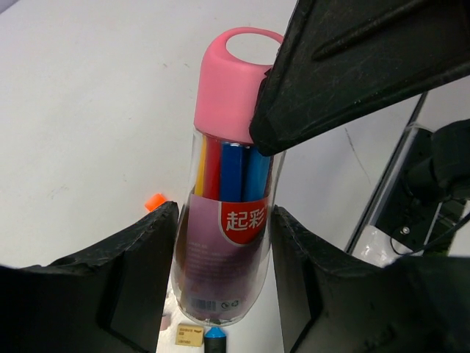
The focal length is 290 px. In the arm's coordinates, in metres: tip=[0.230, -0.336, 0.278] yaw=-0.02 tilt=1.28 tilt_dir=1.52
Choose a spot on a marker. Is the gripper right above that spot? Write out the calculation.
Marker: pixel (214, 338)
Where the gripper would land: (223, 211)
Offset right in the picture ≈ 0.004 m
Offset up in the picture ≈ -0.087 m
Picture right, in the arm's axes = (cos(yaw), sin(yaw)) = (cos(-0.02), sin(-0.02)) = (1.000, -0.020)
Picture up, in the arm's axes = (-sin(yaw), cos(yaw)) = (0.020, 1.000)
Move = offset right · picture right + offset up · picture up = 0.004 · (1.000, -0.020) + (-0.087) · (0.020, 1.000) = (0.002, -0.087) m
Target = tip + move = (0.230, -0.336) + (0.002, -0.087) = (0.232, -0.423) m
Distance to move = √(0.002² + (-0.087)²) = 0.087 m
Lined up (within 0.02 m)? 0.087 ≥ 0.02, so no
